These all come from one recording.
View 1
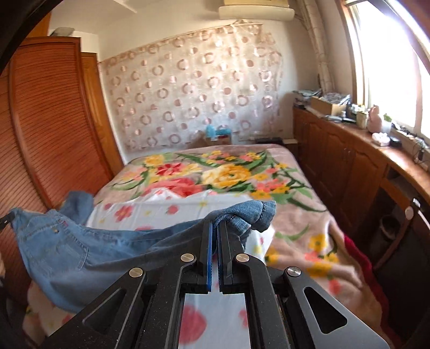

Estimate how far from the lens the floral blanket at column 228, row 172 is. about 1.02 m
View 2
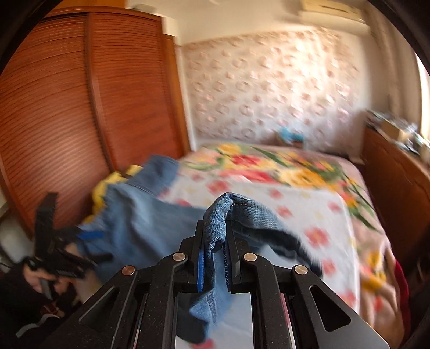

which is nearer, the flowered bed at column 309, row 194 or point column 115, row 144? the flowered bed at column 309, row 194
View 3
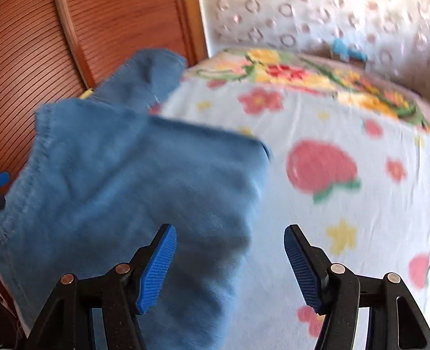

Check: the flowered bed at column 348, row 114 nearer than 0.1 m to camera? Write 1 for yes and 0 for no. 0
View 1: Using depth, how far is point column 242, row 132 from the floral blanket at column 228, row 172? about 1.06 m
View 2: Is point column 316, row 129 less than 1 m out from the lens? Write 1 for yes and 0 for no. 0
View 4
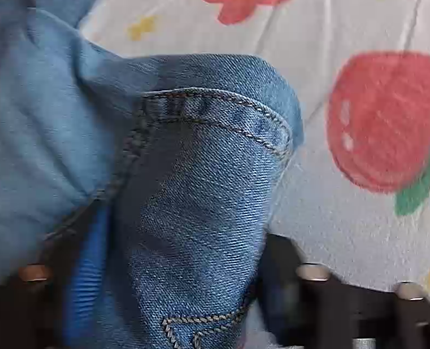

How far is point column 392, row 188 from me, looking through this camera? about 0.16 m
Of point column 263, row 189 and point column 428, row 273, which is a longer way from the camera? point column 428, row 273
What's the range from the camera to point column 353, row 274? about 0.14 m
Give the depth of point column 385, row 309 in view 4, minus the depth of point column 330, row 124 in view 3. -0.18 m
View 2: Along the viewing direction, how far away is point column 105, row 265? about 0.23 m
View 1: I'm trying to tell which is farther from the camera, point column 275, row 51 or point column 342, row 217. point column 275, row 51
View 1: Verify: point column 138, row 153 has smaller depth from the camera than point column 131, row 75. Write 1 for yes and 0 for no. 0
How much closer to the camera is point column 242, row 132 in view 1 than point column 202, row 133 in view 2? 0.40 m
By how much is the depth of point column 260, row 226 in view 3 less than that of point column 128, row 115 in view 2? 0.75 m
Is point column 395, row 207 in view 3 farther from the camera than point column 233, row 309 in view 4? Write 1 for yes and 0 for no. 1
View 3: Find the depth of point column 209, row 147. about 0.23 m
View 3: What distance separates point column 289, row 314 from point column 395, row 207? about 0.16 m
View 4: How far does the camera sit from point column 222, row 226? about 0.09 m
